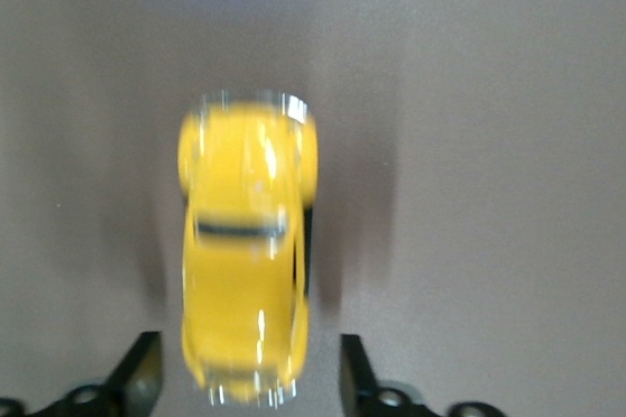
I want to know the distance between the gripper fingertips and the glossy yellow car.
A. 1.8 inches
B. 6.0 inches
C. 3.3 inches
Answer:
C
